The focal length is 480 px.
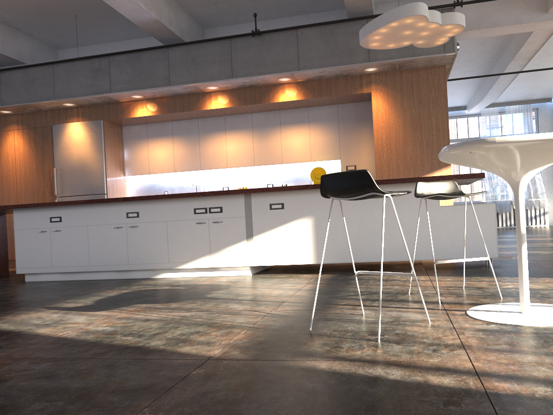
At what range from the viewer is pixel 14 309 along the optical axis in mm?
3791

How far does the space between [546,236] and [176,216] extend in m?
7.62

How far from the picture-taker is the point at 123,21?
7.78 metres

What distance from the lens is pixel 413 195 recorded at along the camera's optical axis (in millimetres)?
4959

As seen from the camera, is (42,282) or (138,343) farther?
(42,282)

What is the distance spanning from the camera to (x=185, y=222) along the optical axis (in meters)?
5.48

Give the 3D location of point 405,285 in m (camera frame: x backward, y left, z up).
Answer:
(-4.02, -0.91, -0.56)

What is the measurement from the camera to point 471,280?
4063mm

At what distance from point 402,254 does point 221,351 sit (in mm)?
3122

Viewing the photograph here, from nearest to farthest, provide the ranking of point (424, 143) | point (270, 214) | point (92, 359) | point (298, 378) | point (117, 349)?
point (298, 378) → point (92, 359) → point (117, 349) → point (270, 214) → point (424, 143)

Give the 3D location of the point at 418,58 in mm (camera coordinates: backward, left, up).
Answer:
(-6554, -1662, 2182)

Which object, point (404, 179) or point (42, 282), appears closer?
point (404, 179)

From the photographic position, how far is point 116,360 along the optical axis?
2.17m

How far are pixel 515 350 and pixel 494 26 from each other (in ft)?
21.9

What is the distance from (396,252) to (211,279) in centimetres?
199

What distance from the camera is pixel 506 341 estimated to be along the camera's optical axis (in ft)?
7.05

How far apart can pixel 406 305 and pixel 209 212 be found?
9.59 feet

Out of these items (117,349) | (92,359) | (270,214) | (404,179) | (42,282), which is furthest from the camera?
(42,282)

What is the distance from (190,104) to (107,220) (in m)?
2.81

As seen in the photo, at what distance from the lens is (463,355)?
6.44 feet

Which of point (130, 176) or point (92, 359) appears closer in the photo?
point (92, 359)

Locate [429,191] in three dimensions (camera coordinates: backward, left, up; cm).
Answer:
(-350, -97, 19)

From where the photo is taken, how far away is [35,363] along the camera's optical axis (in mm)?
2192
